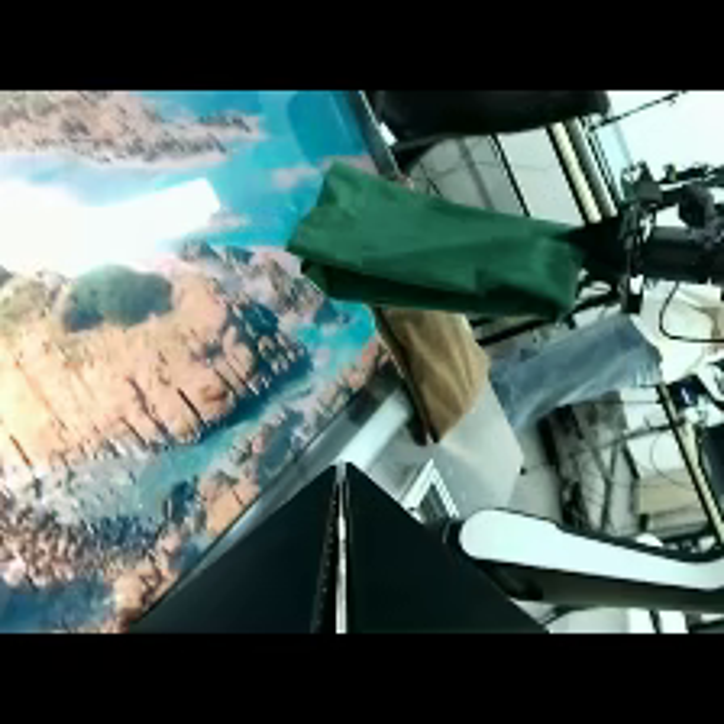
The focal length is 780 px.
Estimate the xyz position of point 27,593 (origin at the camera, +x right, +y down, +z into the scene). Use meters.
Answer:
(-0.187, 0.132, 0.468)

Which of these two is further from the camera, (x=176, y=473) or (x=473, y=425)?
(x=473, y=425)

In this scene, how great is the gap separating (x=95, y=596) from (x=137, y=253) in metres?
0.280

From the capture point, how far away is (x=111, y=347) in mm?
586

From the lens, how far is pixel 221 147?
800 millimetres

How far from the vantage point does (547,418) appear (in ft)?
11.934

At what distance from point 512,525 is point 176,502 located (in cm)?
32.9

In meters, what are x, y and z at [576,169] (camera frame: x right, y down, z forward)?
(0.753, -0.645, 2.440)

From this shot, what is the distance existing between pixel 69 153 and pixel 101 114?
6.6 cm

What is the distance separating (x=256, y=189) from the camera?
0.833m

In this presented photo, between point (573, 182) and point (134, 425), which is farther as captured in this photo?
point (573, 182)

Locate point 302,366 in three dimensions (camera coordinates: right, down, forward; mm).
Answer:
(-36, -8, 801)

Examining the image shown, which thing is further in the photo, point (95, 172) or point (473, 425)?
point (473, 425)

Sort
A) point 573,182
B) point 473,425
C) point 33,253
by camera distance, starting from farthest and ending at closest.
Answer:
point 573,182, point 473,425, point 33,253

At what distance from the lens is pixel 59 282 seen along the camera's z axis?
0.565 metres

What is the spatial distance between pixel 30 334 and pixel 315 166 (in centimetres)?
52.8

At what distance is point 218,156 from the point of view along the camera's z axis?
0.791 meters

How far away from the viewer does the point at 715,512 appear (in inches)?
106.39

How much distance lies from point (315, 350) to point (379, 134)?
19.43 inches

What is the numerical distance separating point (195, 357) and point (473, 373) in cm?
49.1

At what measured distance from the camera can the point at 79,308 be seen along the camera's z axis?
57.1cm

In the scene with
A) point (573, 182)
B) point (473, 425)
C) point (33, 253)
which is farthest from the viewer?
point (573, 182)

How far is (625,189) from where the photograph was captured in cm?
351.7
